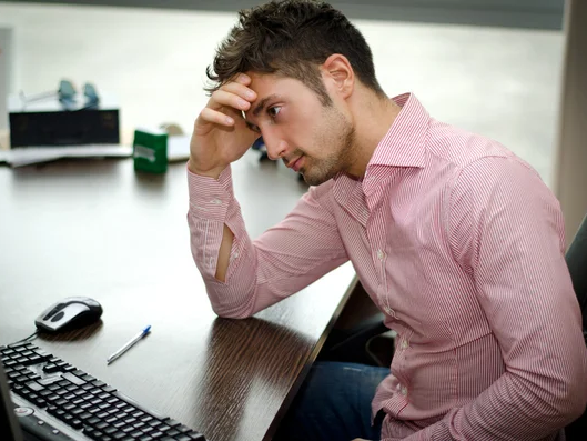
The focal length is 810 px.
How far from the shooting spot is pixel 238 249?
1420mm

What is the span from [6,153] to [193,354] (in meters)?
1.14

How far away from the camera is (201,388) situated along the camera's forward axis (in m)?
1.15

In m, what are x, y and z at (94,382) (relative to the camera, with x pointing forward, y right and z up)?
(1.09, -0.27, -0.22)

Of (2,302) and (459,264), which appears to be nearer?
(459,264)

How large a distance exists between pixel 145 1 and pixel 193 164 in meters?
1.43

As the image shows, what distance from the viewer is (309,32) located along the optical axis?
4.17ft

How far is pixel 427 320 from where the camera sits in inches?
47.9

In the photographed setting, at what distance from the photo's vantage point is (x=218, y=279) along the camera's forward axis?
1.38 m

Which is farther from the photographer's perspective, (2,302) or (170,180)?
(170,180)

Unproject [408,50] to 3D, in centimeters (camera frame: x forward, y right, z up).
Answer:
(376, 54, 79)

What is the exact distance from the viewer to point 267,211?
1.89m

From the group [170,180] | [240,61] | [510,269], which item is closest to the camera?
[510,269]

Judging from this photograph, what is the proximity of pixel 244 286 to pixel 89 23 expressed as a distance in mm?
3471

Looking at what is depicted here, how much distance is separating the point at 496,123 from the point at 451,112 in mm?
203

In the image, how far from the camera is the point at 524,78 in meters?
3.81

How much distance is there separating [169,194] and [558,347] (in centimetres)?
116

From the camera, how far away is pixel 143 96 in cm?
380

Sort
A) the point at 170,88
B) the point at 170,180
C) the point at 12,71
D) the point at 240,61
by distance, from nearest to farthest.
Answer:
the point at 240,61, the point at 170,180, the point at 12,71, the point at 170,88

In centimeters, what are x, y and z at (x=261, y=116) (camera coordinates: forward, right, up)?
(128, -5, 17)

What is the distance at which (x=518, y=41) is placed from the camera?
13.2ft

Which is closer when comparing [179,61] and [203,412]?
[203,412]

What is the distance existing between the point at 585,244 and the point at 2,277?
1041 mm
